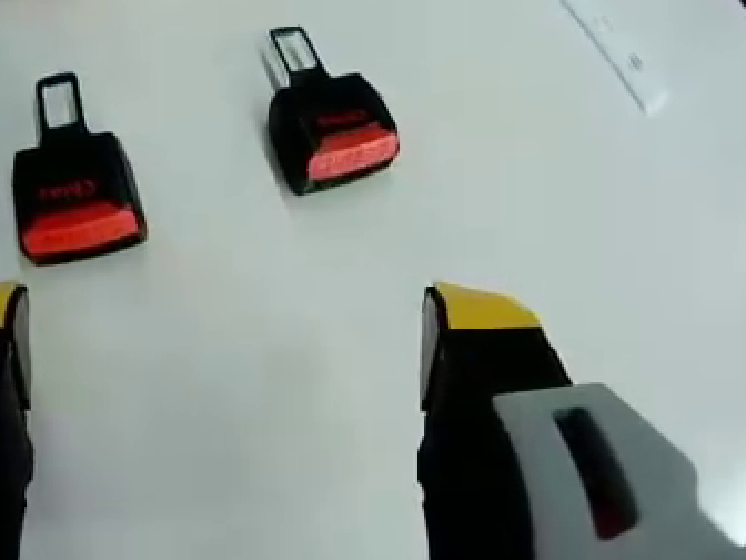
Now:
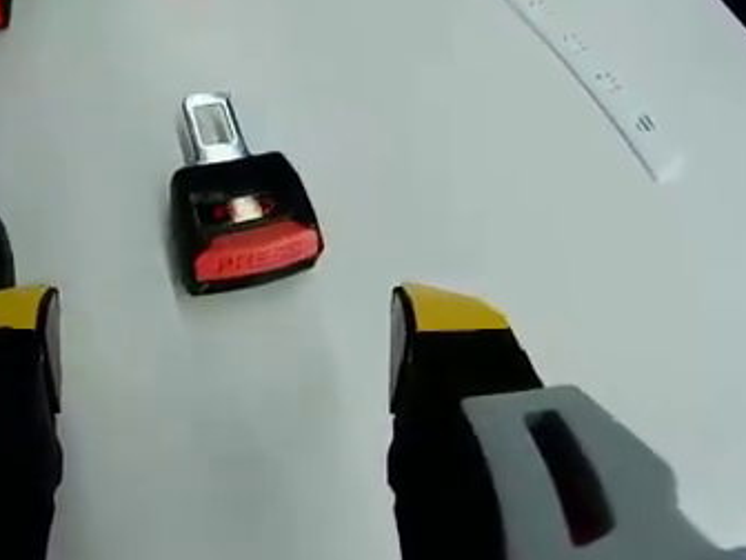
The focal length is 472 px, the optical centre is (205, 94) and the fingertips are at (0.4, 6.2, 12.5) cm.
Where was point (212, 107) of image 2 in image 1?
[291, 39]
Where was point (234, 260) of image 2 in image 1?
[338, 160]
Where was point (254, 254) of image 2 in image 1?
[352, 154]
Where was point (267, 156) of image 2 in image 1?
[348, 77]
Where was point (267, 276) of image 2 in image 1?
[361, 173]
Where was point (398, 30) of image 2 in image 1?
out of view
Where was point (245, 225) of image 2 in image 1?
[345, 129]
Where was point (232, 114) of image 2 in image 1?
[309, 44]
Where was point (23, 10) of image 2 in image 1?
out of view
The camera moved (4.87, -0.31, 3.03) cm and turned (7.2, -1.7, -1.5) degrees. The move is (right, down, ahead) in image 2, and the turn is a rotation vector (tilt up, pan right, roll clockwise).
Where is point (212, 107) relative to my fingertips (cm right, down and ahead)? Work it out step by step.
In image 1: (291, 39)
Lens distortion: small
Without the rotation = (291, 39) rotated by (-7.2, 1.7, 1.5) degrees = (306, 101)
Shift in x = 306 - 212 = 94 px
Pixels from centre = 306 - 205 = 101 px
Depth = (focal length * move right - pixels from centre * move ahead) / shift = (472 * 4.87 - 101 * 3.03) / 94 = (2298.64 - 306.03) / 94 = 1992.61 / 94 = 21.2 cm
Right of the camera = (x - centre x) * depth / focal length = (212 - 205) * 21.2 / 472 = 0.3 cm
Down from the camera = (y - centre y) * depth / focal length = (107 - 94) * 21.2 / 472 = 0.6 cm
From the fingertips = (right, down, depth) - fingertips = (0.3, 0.6, 21.2) - (0.4, 6.2, 12.5) = (-0.1, -5.6, 8.7) cm
If I closed now, would that point be between the fingertips? no
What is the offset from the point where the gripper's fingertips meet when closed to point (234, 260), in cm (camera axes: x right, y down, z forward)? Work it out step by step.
In image 1: (338, 160)
Lens distortion: small
Without the rotation = (338, 160) rotated by (-7.2, 1.7, 1.5) degrees = (354, 227)
Shift in x = 354 - 234 = 120 px
Pixels from centre = 354 - 205 = 149 px
Depth = (focal length * move right - pixels from centre * move ahead) / shift = (472 * 4.87 - 149 * 3.03) / 120 = (2298.64 - 451.47) / 120 = 1847.17 / 120 = 15.4 cm
Right of the camera: about 1.0 cm
Down from the camera: about 5.7 cm
From the fingertips = (right, down, depth) - fingertips = (1.0, 5.7, 15.4) - (0.4, 6.2, 12.5) = (0.6, -0.5, 2.9) cm
If I closed now, would that point be between the fingertips? no
